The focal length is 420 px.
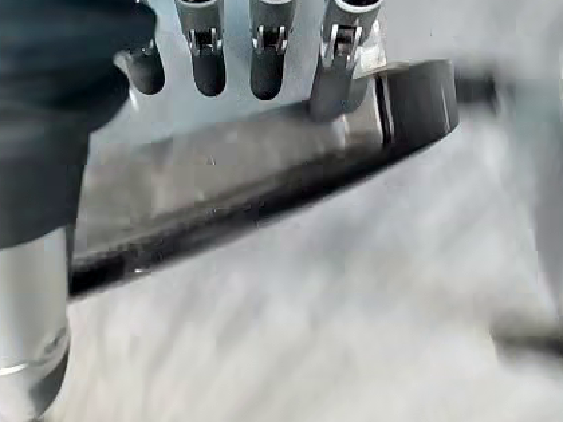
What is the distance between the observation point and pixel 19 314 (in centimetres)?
6.4

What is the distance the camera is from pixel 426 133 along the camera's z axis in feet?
0.641

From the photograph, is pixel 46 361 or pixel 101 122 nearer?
pixel 101 122

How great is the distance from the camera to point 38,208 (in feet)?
0.184

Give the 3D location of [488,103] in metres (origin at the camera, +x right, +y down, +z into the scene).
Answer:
(0.237, -0.124, 0.517)

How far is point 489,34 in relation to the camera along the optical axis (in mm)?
500

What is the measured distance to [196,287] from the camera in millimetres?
825

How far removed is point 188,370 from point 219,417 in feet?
0.387

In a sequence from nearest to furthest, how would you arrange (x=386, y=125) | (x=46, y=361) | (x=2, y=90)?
(x=2, y=90) → (x=46, y=361) → (x=386, y=125)

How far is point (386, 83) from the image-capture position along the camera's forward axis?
0.183 meters

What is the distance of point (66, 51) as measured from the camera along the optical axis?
46 millimetres

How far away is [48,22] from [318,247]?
64.6cm

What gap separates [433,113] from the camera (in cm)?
19.3

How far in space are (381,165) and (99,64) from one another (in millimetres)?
161

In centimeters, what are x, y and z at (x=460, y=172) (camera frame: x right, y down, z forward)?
(22.0, -4.9, 55.1)

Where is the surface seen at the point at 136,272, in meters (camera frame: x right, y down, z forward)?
(-0.062, 0.026, 0.174)

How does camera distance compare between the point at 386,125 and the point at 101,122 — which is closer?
the point at 101,122

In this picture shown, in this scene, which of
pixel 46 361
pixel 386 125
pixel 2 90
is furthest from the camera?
pixel 386 125

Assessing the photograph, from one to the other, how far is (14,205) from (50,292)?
0.020m

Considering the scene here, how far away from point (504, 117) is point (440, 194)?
11.5 centimetres

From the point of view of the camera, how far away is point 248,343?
2.657ft

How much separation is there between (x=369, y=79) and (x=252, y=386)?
0.779 meters
